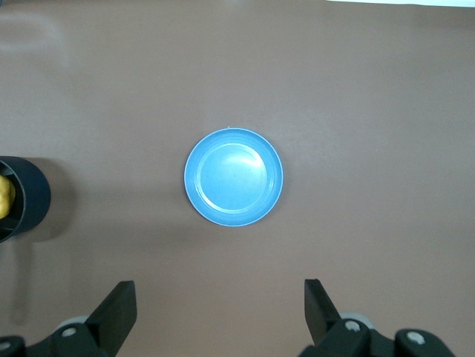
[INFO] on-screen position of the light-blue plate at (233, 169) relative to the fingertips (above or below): Above.
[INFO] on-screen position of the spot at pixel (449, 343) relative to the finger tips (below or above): Below.
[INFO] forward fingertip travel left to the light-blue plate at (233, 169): 42.9 centimeters.
